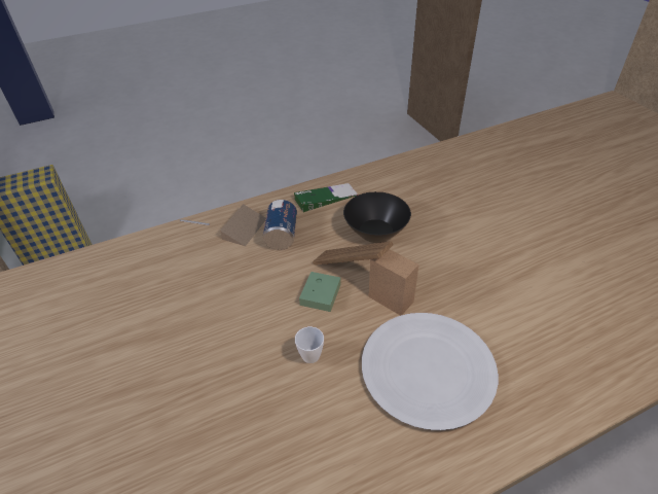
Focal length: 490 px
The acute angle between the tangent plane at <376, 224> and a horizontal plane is 1°.
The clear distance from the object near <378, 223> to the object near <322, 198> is 91 mm.
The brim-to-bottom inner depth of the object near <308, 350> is 55 mm.
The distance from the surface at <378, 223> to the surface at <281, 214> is 250 mm.
